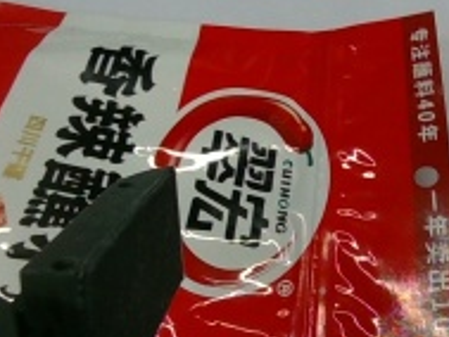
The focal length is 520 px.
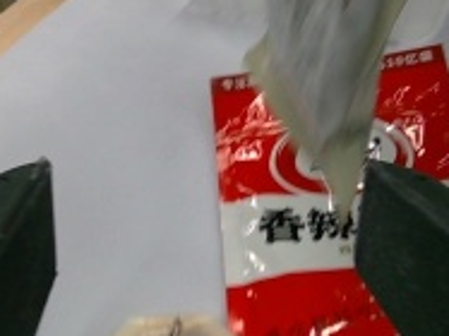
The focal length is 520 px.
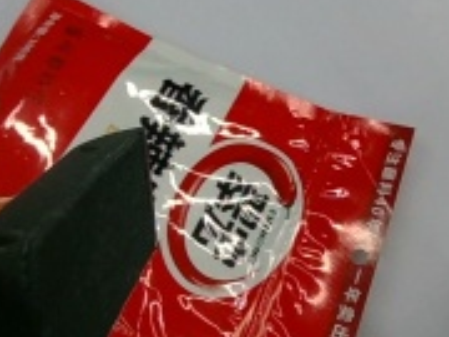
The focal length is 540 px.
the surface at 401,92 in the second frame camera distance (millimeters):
363
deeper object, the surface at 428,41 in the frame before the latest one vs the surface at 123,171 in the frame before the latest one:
surface at 428,41 in the frame before the latest one
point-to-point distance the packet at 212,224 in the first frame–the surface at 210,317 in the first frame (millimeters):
31
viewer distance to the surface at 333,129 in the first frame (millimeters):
188
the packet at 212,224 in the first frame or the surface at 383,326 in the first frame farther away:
packet at 212,224 in the first frame
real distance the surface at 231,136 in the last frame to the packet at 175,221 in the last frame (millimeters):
54
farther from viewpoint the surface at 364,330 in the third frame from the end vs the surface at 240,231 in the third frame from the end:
surface at 240,231 in the third frame from the end
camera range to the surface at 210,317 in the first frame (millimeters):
158
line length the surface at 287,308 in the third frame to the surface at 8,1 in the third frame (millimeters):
229
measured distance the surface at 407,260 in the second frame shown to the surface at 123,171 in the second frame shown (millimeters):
285
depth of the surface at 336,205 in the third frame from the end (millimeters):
170
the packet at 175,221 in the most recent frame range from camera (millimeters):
273
